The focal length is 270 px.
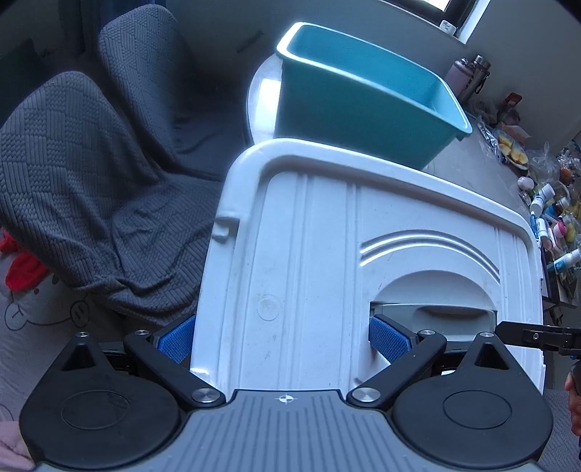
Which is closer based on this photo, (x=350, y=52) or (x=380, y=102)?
(x=380, y=102)

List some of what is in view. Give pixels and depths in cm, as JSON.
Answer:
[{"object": "teal bin", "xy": [364, 105], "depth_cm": 36.3}, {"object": "white lid", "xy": [327, 253], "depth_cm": 15.6}]

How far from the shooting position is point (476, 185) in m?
0.55

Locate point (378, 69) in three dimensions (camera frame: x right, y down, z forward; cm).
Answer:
(19.7, -38.6, 46.2)

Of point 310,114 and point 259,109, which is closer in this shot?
point 310,114

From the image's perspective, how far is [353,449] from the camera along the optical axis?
4.6cm

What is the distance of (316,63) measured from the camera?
0.32 metres

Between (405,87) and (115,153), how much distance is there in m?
0.70

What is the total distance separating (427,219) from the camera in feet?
0.58

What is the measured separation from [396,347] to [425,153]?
1.392ft

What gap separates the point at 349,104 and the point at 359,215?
292 millimetres

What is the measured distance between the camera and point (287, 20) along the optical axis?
74.6 centimetres

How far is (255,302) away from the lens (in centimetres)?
13.8

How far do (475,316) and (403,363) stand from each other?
0.449ft

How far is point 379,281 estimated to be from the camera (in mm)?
159

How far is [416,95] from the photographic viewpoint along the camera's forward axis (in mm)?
480

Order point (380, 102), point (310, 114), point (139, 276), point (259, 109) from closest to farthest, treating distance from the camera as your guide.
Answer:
point (380, 102)
point (310, 114)
point (259, 109)
point (139, 276)

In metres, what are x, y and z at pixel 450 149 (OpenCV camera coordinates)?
(0.448, -0.277, 0.610)
